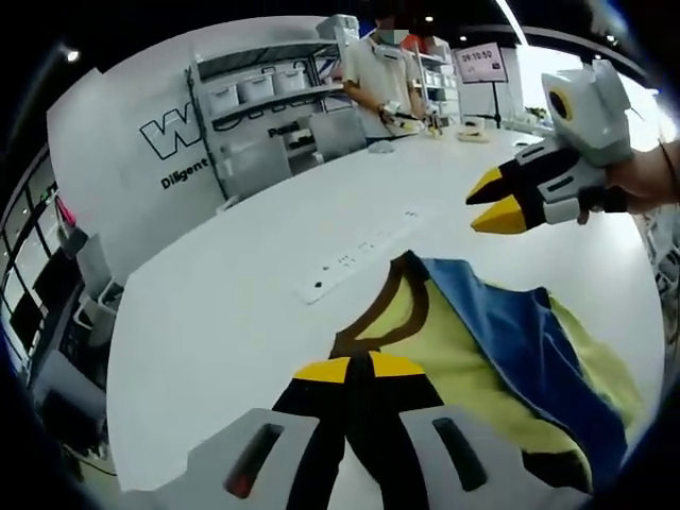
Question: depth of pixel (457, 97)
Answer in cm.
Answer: 352.5 cm

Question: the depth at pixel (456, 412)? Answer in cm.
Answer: 5.1 cm

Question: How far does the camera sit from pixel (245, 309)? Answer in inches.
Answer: 11.7 in

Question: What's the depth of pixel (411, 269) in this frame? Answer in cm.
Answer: 28.0 cm

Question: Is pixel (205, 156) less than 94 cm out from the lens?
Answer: no

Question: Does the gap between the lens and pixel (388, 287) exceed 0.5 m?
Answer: no

